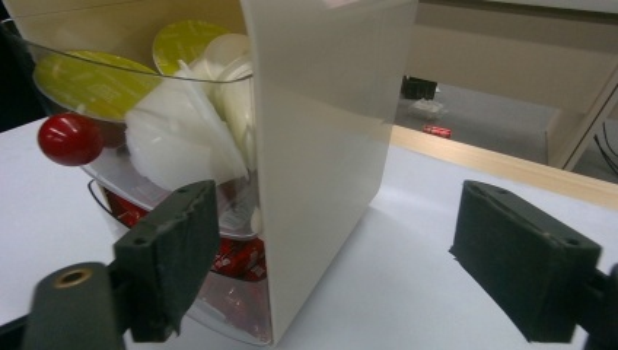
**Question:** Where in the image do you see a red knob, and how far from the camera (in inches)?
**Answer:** (69, 137), 4 inches

